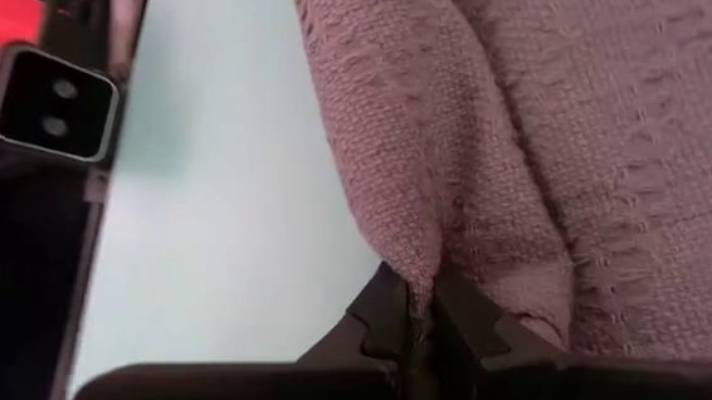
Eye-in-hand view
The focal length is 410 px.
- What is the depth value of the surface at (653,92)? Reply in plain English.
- It's 0.107 m away.
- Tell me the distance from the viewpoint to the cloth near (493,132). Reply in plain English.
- The camera is 0.114 m from the cloth near (493,132).
